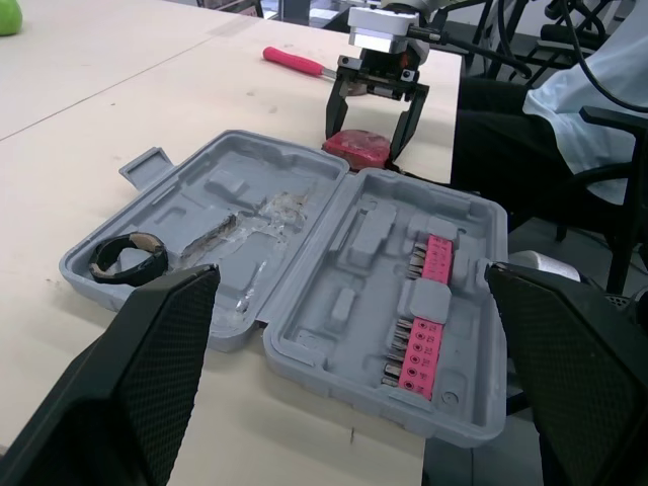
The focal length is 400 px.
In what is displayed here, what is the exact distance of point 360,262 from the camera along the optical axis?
0.859 feet

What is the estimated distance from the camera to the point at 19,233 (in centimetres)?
27.0

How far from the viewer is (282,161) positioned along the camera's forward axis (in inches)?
13.73

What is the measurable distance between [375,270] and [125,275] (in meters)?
0.150

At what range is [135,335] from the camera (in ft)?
0.211

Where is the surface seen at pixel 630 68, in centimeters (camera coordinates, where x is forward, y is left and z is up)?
(74.6, -58.7, 33.6)

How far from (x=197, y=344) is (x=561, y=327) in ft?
0.240

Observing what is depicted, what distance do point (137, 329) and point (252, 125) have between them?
0.384 metres

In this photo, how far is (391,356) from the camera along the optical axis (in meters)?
0.211

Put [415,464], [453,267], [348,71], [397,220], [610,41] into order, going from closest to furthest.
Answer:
[415,464]
[453,267]
[397,220]
[348,71]
[610,41]

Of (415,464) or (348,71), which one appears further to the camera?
(348,71)

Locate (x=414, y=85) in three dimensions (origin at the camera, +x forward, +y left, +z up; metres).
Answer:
(0.364, -0.085, 0.146)

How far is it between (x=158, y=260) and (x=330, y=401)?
0.424 ft

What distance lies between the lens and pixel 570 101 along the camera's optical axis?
0.849 meters

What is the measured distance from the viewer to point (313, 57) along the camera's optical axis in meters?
0.617

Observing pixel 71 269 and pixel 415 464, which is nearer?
pixel 415 464

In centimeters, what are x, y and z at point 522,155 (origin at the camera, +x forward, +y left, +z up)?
(89.0, -45.3, 20.1)

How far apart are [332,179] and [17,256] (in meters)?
0.229

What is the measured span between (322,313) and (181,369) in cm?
15.5

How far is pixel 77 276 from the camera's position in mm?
221

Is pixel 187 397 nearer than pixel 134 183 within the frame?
Yes

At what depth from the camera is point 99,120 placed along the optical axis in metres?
0.399

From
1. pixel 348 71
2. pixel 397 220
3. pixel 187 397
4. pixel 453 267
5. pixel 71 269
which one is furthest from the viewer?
pixel 348 71
